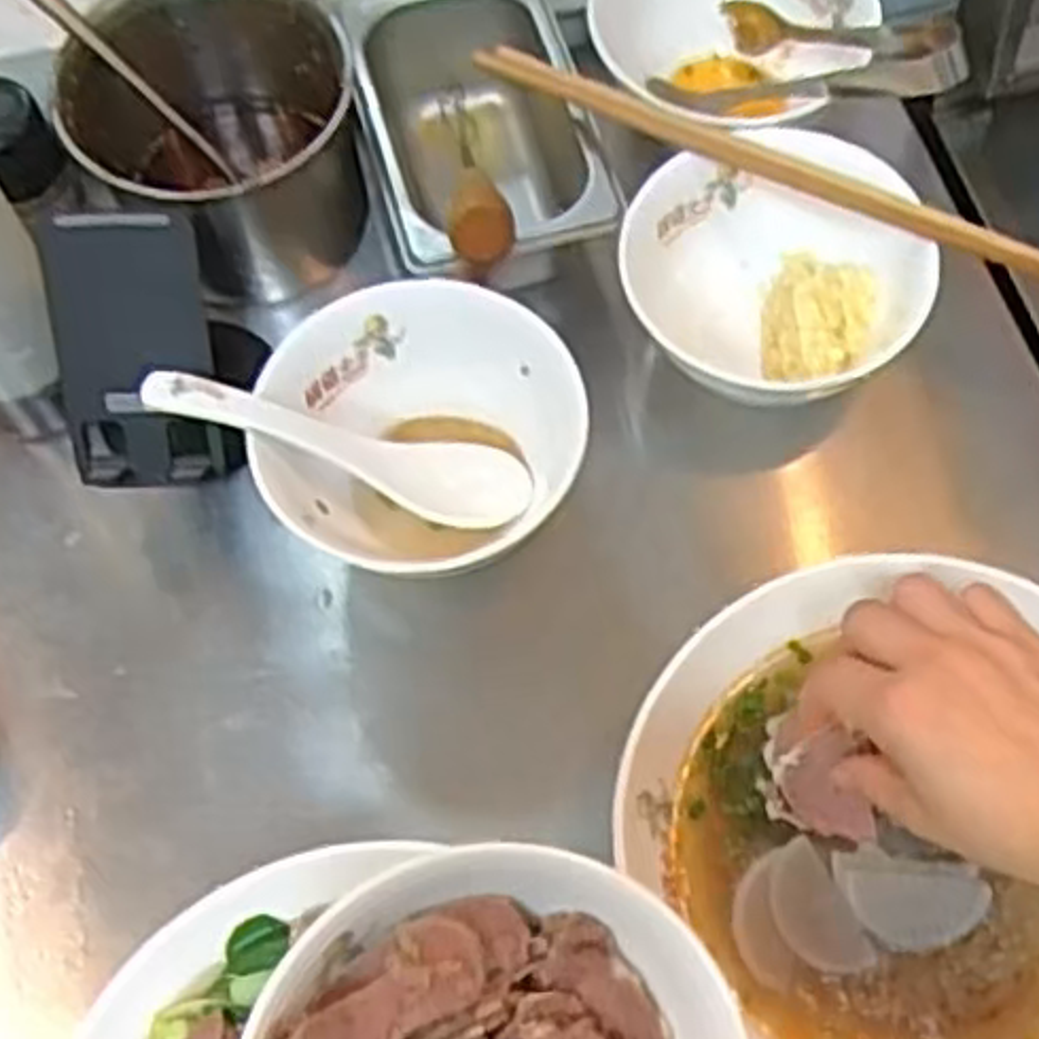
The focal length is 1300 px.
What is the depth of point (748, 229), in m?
0.594
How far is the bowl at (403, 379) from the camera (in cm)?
59.5
